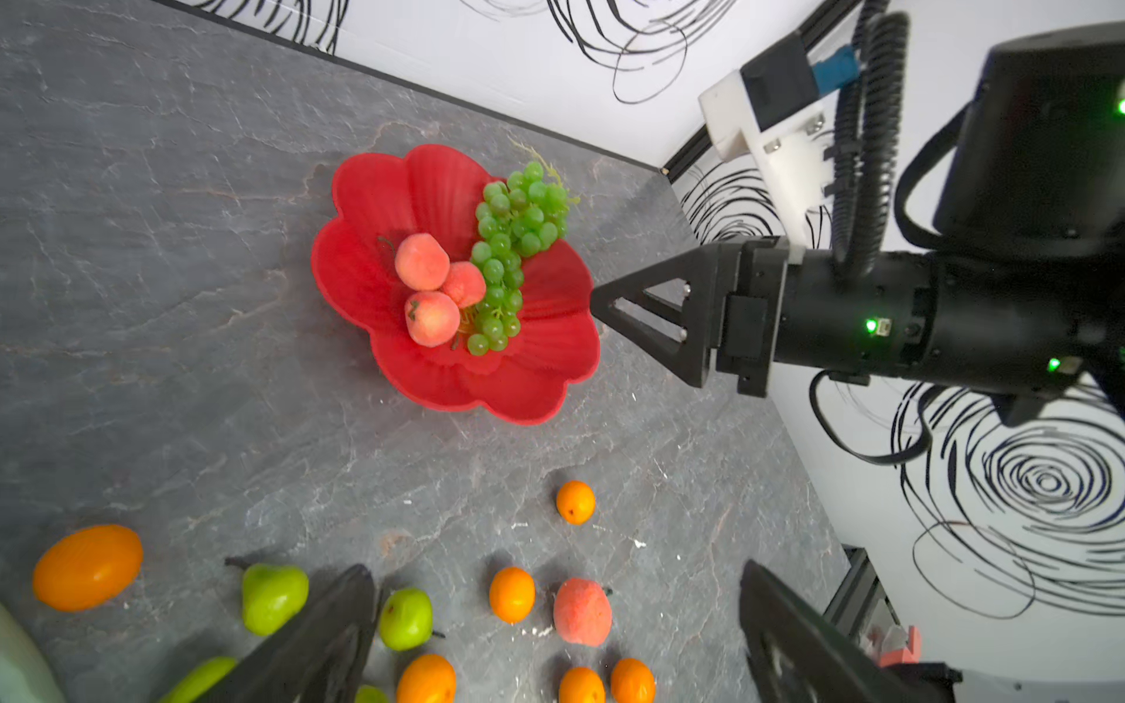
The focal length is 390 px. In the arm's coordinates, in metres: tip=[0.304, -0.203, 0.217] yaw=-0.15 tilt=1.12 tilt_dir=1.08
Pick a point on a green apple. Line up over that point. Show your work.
Green apple: at (408, 611)
Where the gripper would land: (363, 597)
Error right in the picture ≈ 0.021 m
Error up in the picture ≈ -0.006 m
Picture right, in the arm's axes = (cos(yaw), sin(yaw)) = (cos(-0.15), sin(-0.15)) = (0.989, -0.149)
Picture up, in the arm's axes = (-sin(yaw), cos(yaw)) = (0.149, 0.989)
Move = error right * picture right + error up * picture up = 0.021 * (0.989, -0.149) + (-0.006) * (0.149, 0.989) = (0.020, -0.009) m
Goal = tip + move = (0.304, -0.203) + (0.020, -0.009) = (0.324, -0.212) m
Length of the move = sqrt(0.020^2 + (-0.009)^2) = 0.022 m
Lined up before moving (within 0.02 m)? 0.022 >= 0.02, so no
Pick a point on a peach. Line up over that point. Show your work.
Peach: at (419, 257)
Where the gripper would land: (363, 597)
Error right in the picture ≈ -0.021 m (as if seen from straight overhead; perspective puts the point's pixel right of the landing spot)
Error up in the picture ≈ 0.212 m
Picture right, in the arm's axes = (cos(yaw), sin(yaw)) = (cos(-0.15), sin(-0.15)) = (0.989, -0.149)
Picture up, in the arm's axes = (-sin(yaw), cos(yaw)) = (0.149, 0.989)
Move = error right * picture right + error up * picture up = -0.021 * (0.989, -0.149) + 0.212 * (0.149, 0.989) = (0.011, 0.213) m
Goal = tip + move = (0.304, -0.203) + (0.011, 0.213) = (0.315, 0.010) m
Length of the move = sqrt(0.011^2 + 0.213^2) = 0.213 m
Lined up before moving (within 0.02 m)? 0.213 >= 0.02, so no
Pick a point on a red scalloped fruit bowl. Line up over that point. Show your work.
Red scalloped fruit bowl: at (396, 196)
Where the gripper would land: (363, 597)
Error right in the picture ≈ -0.048 m (as if seen from straight overhead; perspective puts the point's pixel right of the landing spot)
Error up in the picture ≈ 0.282 m
Picture right, in the arm's axes = (cos(yaw), sin(yaw)) = (cos(-0.15), sin(-0.15)) = (0.989, -0.149)
Picture up, in the arm's axes = (-sin(yaw), cos(yaw)) = (0.149, 0.989)
Move = error right * picture right + error up * picture up = -0.048 * (0.989, -0.149) + 0.282 * (0.149, 0.989) = (-0.005, 0.286) m
Goal = tip + move = (0.304, -0.203) + (-0.005, 0.286) = (0.299, 0.083) m
Length of the move = sqrt((-0.005)^2 + 0.286^2) = 0.286 m
Lined up before moving (within 0.02 m)? 0.286 >= 0.02, so no
